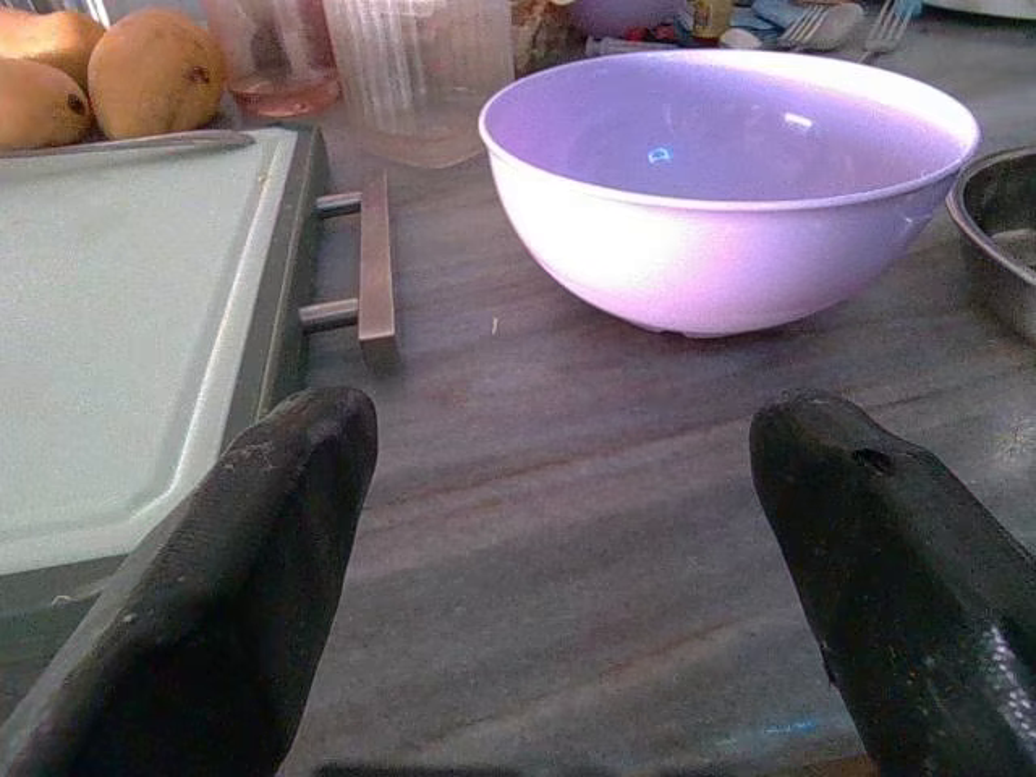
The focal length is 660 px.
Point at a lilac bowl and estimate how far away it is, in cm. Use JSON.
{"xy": [727, 178], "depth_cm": 24.3}
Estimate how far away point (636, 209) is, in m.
0.147
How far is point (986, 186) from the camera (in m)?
0.220
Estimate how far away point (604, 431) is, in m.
0.172
